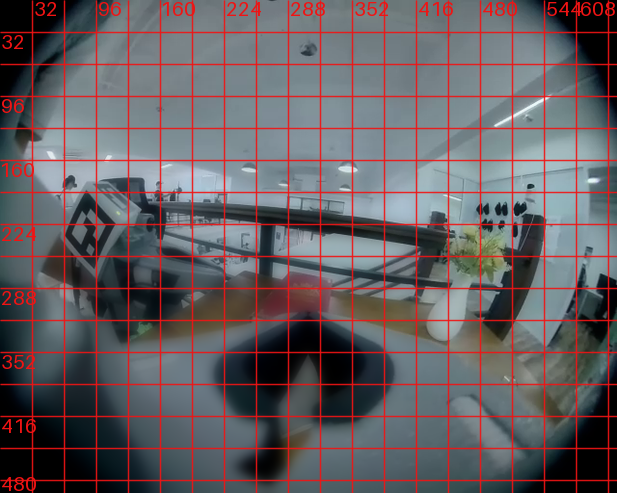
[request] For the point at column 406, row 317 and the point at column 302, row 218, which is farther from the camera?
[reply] the point at column 302, row 218
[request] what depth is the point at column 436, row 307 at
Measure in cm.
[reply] 32.1 centimeters
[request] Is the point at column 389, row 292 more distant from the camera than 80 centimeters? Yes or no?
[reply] yes
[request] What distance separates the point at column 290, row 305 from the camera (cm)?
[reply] 35.8 centimeters
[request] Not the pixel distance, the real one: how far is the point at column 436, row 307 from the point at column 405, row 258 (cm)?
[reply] 185.2 centimeters
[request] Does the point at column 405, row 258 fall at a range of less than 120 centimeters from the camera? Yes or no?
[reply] no
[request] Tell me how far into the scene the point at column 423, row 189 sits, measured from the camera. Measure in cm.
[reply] 232.2 centimeters
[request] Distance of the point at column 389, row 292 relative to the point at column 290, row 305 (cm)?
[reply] 210.9 centimeters
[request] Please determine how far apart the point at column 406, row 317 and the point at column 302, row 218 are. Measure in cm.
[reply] 52.6 centimeters
